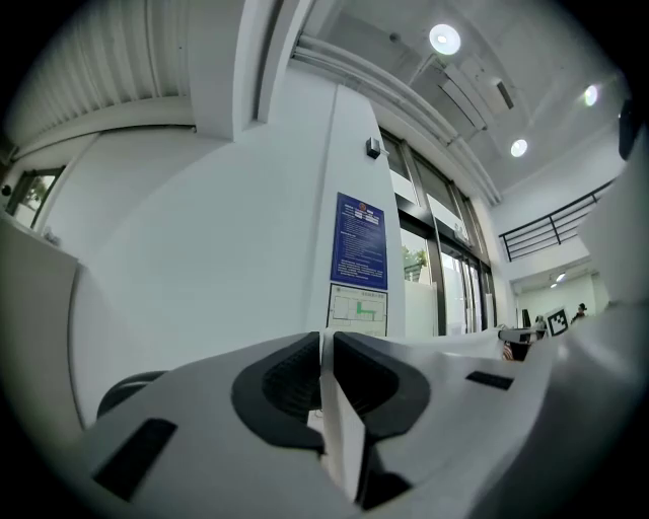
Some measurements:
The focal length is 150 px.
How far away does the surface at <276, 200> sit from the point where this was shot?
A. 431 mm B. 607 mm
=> B
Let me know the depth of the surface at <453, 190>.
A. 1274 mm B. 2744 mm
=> B
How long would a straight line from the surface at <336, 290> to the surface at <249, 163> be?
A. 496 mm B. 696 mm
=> B
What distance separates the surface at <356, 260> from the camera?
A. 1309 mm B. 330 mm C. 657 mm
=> C
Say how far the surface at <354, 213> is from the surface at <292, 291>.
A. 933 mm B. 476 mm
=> B
